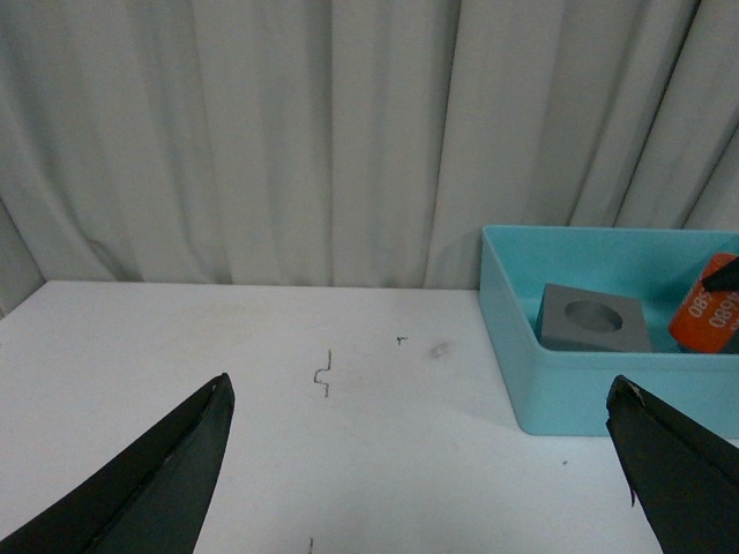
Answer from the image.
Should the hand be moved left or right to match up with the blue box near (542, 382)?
right

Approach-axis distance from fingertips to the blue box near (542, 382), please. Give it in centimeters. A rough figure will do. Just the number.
20

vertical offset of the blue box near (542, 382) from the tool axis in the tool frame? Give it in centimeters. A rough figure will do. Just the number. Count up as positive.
-19

